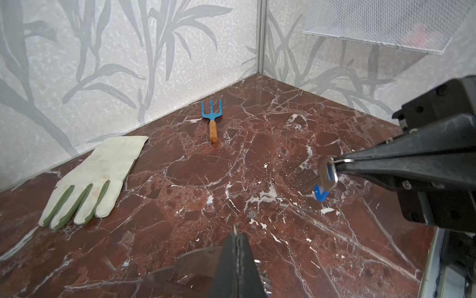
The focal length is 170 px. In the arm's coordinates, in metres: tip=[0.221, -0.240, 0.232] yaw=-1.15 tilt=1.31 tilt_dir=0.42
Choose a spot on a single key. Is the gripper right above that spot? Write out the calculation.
Single key: at (328, 177)
Where the gripper would land: below the picture
Error right in the picture ≈ 0.074 m
Error up in the picture ≈ 0.048 m
Picture right, in the arm's axes = (cos(yaw), sin(yaw)) = (cos(-1.15), sin(-1.15)) = (0.408, -0.913)
Picture up, in the arm's axes = (-sin(yaw), cos(yaw)) = (0.913, 0.408)
Move = error right × picture right + error up × picture up = 0.074 × (0.408, -0.913) + 0.048 × (0.913, 0.408) = (0.074, -0.048) m
Target = tip + move = (0.221, -0.240) + (0.074, -0.048) = (0.295, -0.288) m
Length of the move = √(0.074² + (-0.048)²) = 0.088 m
Lined up (within 0.02 m)? 0.088 ≥ 0.02, so no
